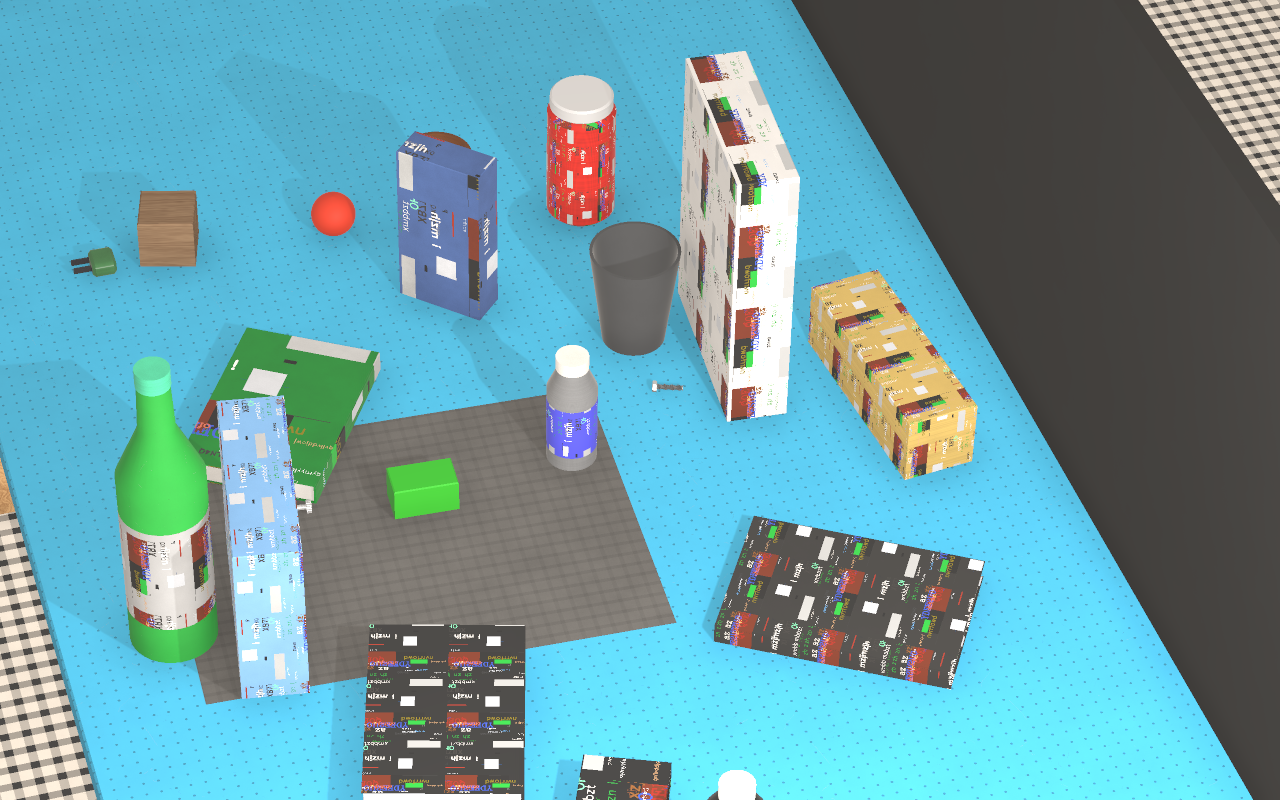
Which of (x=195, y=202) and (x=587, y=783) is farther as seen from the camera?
(x=195, y=202)

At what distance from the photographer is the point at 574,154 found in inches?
146.62

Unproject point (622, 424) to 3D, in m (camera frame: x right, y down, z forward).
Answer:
(-0.016, 0.022, 3.577)

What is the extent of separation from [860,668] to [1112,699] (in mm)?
216

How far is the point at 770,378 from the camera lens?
355.8 centimetres

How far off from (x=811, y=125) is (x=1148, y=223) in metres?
0.742

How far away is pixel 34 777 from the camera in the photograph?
4.225 metres

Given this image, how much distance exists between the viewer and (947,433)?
3.510 metres

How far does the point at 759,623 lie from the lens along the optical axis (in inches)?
132.30

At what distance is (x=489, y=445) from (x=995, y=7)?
0.602m

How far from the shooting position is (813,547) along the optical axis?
3.432 metres

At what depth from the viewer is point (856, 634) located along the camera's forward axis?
335.3 centimetres

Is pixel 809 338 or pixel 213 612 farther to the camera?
pixel 809 338

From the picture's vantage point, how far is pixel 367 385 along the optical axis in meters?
3.590

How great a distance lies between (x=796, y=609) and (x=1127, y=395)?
338 millimetres

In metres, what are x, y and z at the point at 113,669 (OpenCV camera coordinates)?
(-0.448, 0.229, 3.332)

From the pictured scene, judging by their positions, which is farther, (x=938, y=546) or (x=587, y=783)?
(x=938, y=546)
